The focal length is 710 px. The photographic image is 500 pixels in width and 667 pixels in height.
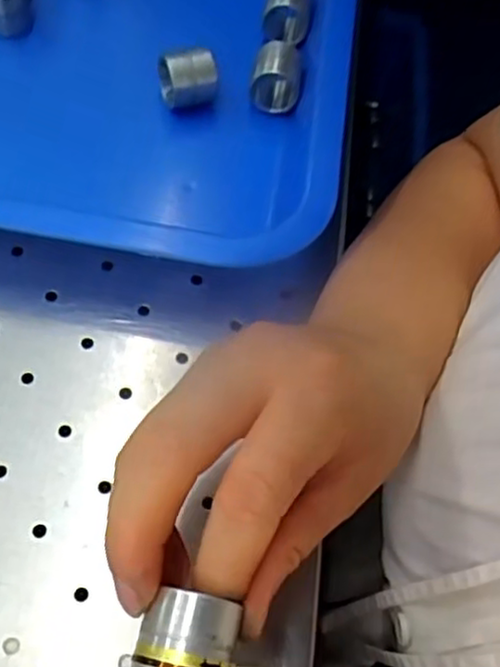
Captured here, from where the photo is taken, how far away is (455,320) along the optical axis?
27.6cm

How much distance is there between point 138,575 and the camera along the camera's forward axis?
6.86 inches

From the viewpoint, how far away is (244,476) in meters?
0.175

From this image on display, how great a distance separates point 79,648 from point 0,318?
0.450 ft

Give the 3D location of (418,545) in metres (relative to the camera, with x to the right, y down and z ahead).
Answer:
(0.059, 0.074, 0.244)

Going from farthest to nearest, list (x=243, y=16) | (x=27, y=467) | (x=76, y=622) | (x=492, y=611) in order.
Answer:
(x=243, y=16) > (x=27, y=467) > (x=76, y=622) > (x=492, y=611)

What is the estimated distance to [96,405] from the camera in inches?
11.09

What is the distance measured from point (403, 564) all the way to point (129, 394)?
0.404ft

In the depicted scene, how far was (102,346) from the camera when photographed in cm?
29.5

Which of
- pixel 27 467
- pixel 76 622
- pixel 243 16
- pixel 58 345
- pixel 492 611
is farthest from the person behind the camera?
pixel 243 16

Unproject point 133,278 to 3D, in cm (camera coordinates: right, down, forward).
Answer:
(-5.1, -2.4, 31.3)

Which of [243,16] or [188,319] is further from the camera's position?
[243,16]

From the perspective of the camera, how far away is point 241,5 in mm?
492

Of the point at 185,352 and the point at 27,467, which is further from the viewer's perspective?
the point at 185,352

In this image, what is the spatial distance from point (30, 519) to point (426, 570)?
0.467 ft

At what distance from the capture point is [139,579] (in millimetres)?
175

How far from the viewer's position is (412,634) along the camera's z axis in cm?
23.8

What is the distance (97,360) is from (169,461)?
0.128m

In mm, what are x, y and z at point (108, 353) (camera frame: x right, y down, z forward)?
(-59, 9, 294)

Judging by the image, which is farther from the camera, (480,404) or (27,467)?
(27,467)

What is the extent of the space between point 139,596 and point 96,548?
0.270 ft

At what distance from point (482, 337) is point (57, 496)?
0.540 feet

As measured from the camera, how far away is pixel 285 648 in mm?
248
